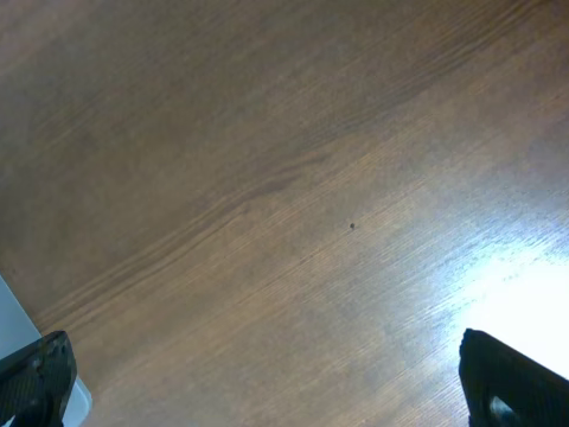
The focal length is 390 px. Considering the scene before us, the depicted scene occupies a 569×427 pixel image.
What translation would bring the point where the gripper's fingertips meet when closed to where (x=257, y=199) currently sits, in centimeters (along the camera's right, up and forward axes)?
(-2.1, 4.9, 29.7)

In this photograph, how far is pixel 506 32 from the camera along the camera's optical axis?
391 millimetres

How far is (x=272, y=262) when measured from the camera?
391 mm

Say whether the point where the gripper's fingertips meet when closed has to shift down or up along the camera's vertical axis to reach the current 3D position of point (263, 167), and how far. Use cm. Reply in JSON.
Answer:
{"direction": "up", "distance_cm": 8.1}

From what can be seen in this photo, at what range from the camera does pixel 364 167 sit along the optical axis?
391mm

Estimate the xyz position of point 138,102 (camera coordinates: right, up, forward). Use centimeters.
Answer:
(-15.4, 11.7, 39.4)

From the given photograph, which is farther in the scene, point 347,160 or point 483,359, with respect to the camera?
point 347,160

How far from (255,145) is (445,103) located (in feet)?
0.632

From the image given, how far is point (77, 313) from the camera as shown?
1.287ft

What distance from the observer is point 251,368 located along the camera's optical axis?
39.0cm

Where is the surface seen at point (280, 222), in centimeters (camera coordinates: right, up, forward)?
(-0.5, -0.9, 39.1)

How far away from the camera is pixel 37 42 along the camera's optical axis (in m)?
0.396

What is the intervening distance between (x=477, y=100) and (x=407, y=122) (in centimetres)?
7.1

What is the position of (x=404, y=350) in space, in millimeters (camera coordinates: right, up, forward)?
(118, -136, 389)

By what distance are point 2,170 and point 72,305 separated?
0.544 ft

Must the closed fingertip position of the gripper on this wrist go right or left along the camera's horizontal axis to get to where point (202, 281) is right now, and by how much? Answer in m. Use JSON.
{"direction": "left", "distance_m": 0.078}

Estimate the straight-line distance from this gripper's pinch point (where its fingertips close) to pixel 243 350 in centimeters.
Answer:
31.6

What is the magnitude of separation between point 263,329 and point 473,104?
306 mm

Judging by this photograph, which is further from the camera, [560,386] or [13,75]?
[13,75]

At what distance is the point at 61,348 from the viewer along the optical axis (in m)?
0.088

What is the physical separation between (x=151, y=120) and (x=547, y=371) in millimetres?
393

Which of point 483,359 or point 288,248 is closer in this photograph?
point 483,359

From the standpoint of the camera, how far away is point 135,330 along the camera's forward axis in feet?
1.285

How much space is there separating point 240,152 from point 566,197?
322mm

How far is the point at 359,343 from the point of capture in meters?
0.390
